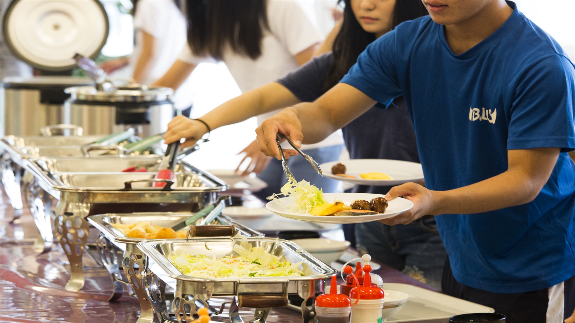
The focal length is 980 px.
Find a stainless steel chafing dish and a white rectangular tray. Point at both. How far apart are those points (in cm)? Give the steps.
Stainless steel chafing dish: at (118, 200), depth ≈ 208.7 cm
White rectangular tray: at (430, 305), depth ≈ 193.5 cm
Difference across the image ≈ 67.7 cm
Depth difference = 208.7 - 193.5 = 15.2 cm
Straight-line distance = √(difference across the image² + depth difference²) = √(67.7² + 15.2²) = 69.4 cm
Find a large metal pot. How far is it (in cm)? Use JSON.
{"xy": [120, 108], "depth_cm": 325.8}
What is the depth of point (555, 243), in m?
1.972
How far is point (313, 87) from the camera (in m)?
2.597
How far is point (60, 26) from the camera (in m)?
3.895
